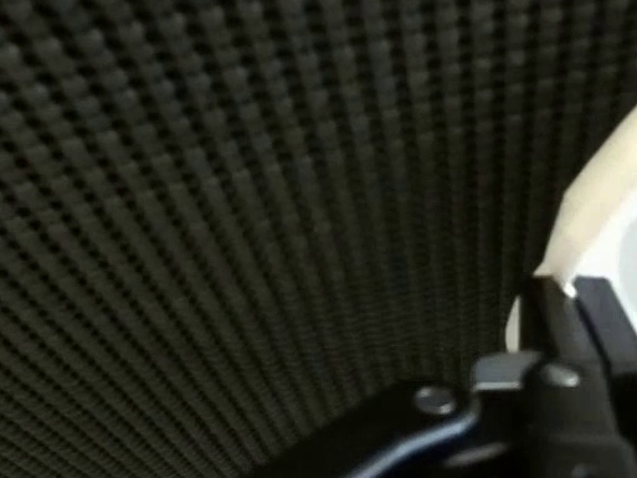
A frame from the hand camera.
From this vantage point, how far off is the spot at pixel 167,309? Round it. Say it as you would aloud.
Nineteen centimetres.
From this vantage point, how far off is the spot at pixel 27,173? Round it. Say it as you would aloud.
Fourteen centimetres.
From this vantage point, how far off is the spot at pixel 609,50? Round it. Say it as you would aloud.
Fourteen centimetres.
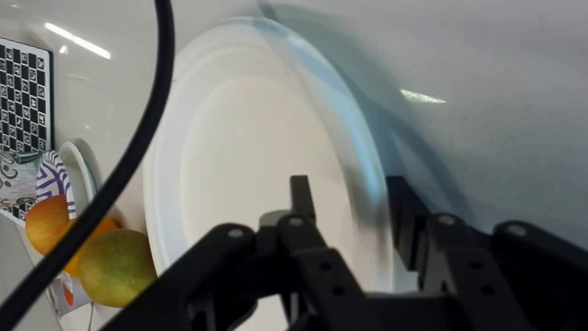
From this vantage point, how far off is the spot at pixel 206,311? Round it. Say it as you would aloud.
Ten centimetres.
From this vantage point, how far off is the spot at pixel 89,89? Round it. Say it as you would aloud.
Forty-five centimetres.
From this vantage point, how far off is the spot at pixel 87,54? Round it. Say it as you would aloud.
Forty-four centimetres.
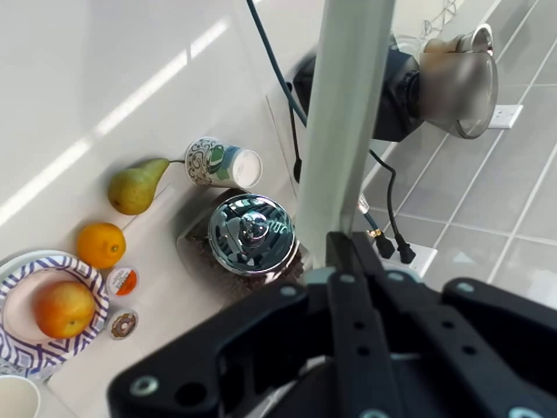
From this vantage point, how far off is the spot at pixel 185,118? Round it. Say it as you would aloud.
Seventy centimetres.
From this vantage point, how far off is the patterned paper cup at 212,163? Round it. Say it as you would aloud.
Sixty-seven centimetres.
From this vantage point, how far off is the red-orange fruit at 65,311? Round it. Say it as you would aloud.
Fifty-six centimetres.
